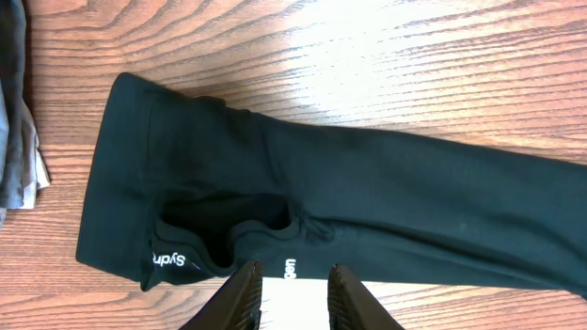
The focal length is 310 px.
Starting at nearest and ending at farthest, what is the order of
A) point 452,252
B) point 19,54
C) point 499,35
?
point 19,54 < point 499,35 < point 452,252

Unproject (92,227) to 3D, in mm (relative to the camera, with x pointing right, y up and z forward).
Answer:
(-193, -61, 293)

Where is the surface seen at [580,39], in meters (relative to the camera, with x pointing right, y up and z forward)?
(0.254, 0.111, 0.265)

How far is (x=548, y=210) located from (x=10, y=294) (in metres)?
0.562

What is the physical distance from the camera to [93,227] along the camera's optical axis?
29.3 cm

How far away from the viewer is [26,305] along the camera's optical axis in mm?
326

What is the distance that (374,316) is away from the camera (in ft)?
0.198

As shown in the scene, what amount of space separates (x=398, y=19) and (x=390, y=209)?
169 millimetres

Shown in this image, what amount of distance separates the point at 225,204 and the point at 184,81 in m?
0.113

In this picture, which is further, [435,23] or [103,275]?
[103,275]

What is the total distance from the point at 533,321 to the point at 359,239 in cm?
25.4

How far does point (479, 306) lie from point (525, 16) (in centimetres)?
30.4

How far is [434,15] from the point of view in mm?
256

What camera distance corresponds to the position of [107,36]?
25.3 centimetres

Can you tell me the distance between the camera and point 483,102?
0.279m

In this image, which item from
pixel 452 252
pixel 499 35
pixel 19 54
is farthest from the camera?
pixel 452 252

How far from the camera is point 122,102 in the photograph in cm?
26.2

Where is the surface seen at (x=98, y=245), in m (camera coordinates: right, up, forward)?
(-0.190, -0.079, 0.297)

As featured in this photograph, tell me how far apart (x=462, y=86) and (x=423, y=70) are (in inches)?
1.58

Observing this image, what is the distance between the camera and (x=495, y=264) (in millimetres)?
307

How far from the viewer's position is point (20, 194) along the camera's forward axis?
251mm

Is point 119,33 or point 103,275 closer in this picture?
point 119,33

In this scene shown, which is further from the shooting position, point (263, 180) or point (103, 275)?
point (103, 275)
